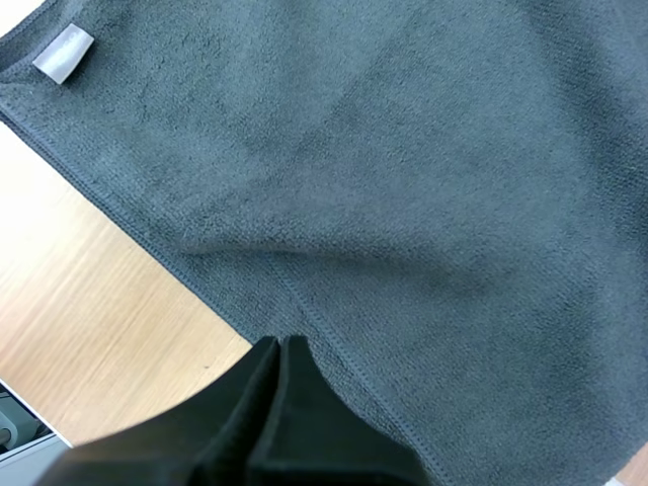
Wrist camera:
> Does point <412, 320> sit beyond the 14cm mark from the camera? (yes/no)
yes
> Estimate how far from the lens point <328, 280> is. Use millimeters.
Roughly 200mm.
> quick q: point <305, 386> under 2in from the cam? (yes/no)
no
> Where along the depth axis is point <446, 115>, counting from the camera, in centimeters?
20.6cm, roughly.
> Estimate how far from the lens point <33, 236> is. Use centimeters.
The camera is 21.6cm from point <33, 236>.
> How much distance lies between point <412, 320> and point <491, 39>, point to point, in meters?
Somewhere around 0.155m.
